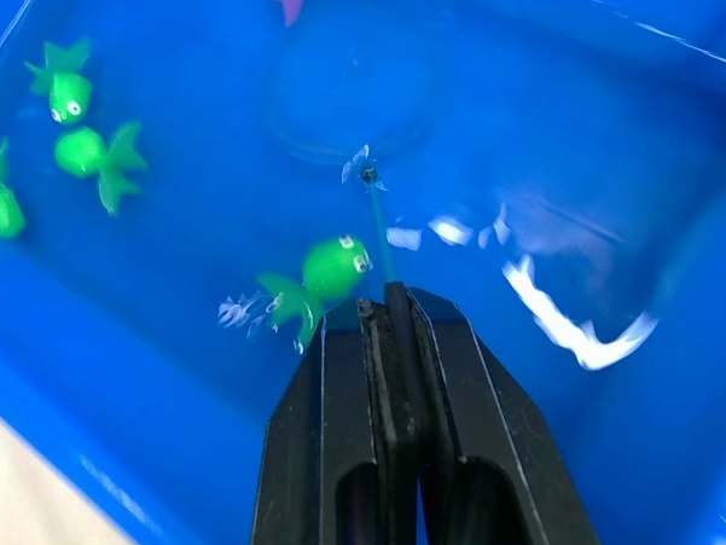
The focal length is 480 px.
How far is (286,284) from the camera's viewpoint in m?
0.14

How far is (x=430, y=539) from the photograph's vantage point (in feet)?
0.21

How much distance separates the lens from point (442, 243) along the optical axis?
0.14 metres

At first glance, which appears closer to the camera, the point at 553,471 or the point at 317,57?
the point at 553,471

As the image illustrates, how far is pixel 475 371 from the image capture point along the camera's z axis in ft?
0.21

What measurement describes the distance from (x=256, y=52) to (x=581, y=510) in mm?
163

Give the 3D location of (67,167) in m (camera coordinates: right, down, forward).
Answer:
(-0.111, -0.039, 0.174)

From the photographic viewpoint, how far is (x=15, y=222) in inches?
6.82

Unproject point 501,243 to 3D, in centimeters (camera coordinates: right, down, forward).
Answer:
(4.0, -0.8, 13.8)

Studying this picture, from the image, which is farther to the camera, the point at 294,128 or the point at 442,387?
the point at 294,128

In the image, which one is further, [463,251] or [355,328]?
[463,251]

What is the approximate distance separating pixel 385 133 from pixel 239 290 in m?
0.07

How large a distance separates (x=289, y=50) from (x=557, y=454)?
150mm

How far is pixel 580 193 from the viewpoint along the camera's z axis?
0.443 ft

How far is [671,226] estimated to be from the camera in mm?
128

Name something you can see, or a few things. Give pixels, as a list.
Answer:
- net (354, 106)

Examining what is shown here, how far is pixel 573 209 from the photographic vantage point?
13.5 cm

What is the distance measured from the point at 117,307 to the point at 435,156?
0.12 m
